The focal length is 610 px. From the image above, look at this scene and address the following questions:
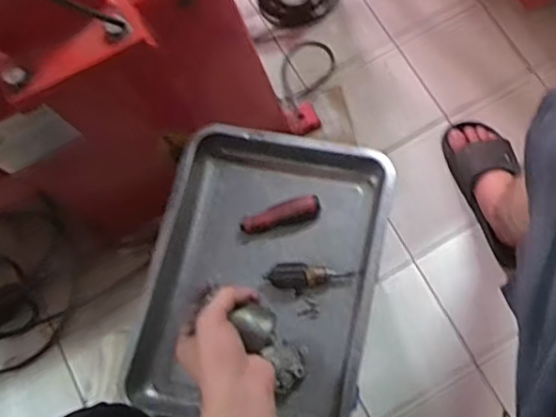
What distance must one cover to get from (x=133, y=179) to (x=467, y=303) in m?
0.614

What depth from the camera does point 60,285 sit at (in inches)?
45.02

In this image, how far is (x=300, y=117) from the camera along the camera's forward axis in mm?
1117

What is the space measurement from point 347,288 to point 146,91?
0.529 m

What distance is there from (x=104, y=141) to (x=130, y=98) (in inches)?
3.34

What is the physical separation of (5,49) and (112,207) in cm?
49.7

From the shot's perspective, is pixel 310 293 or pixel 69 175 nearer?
pixel 310 293

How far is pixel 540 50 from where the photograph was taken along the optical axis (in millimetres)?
1090

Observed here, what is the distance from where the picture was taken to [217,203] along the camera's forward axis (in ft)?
2.811

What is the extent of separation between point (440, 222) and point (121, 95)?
58.4 cm

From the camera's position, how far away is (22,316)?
3.667ft

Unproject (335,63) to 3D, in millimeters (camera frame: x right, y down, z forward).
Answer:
(115, -282, 1165)

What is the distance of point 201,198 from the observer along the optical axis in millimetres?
855

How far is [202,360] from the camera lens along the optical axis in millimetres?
543

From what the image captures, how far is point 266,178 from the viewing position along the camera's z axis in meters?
0.854

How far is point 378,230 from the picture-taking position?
770 millimetres

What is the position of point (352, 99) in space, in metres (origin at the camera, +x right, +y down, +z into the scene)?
(0.144, -0.208, 1.136)

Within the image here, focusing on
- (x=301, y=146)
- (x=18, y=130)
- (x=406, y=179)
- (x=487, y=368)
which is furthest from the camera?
(x=406, y=179)

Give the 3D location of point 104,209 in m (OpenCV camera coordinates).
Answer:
(-0.284, 0.001, 1.088)

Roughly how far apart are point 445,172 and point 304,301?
1.322 feet

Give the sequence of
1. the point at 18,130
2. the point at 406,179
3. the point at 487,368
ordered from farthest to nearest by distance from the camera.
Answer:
the point at 406,179, the point at 487,368, the point at 18,130

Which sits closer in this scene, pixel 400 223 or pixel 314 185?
pixel 314 185

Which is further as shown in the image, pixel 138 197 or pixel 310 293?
pixel 138 197
